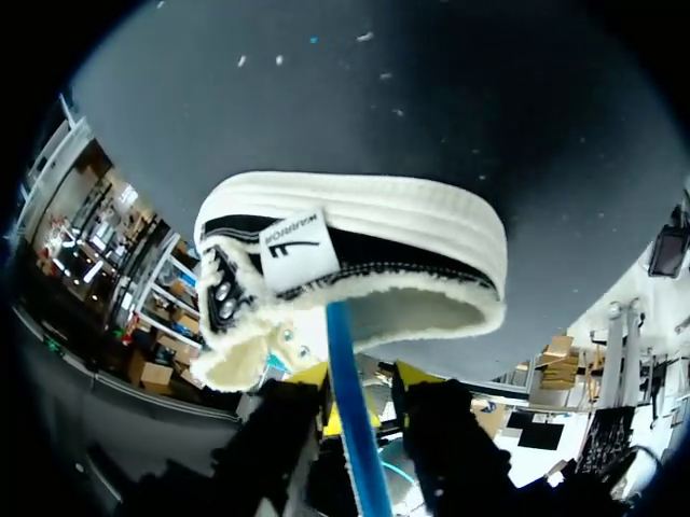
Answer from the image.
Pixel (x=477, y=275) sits 8 cm from the camera.
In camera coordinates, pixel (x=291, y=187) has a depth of 11 cm.
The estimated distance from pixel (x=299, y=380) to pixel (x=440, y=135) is 11 cm.
